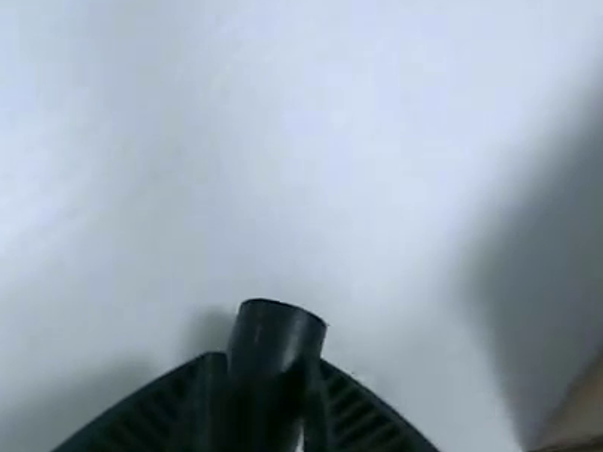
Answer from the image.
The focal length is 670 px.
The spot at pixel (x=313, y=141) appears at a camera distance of 6.3 inches.
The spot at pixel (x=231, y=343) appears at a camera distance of 5.1 inches.
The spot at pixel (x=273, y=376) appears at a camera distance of 4.8 inches.
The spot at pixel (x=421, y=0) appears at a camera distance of 7.1 inches.
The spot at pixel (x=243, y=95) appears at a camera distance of 6.5 inches.
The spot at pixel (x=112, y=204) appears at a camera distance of 5.9 inches.
